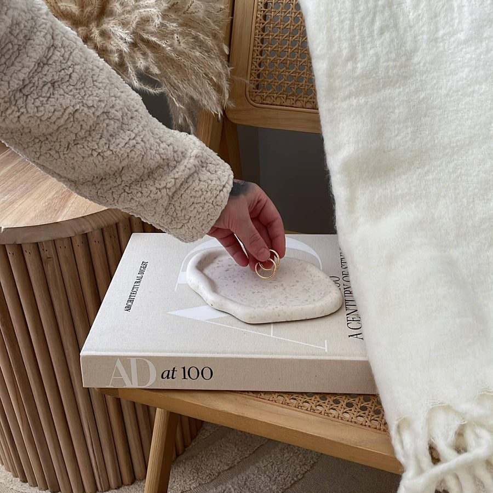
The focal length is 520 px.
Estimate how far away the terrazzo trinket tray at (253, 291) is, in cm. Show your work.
Opposite edges: (186, 279), (343, 301)
Physical size ≈ 15.6 cm
Apparent size = √((343 - 186)² + (301 - 279)²) = 159 px
Distance from the camera = focal length · physical size / apparent size = 520 · 15.6 / 159 = 51.0 cm
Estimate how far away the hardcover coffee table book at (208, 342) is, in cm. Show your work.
Opposite edges: (80, 353), (368, 360)
Physical size ≈ 25.2 cm
Apparent size = √((368 - 80)² + (360 - 353)²) = 288 px
Distance from the camera = focal length · physical size / apparent size = 520 · 25.2 / 288 = 45.5 cm
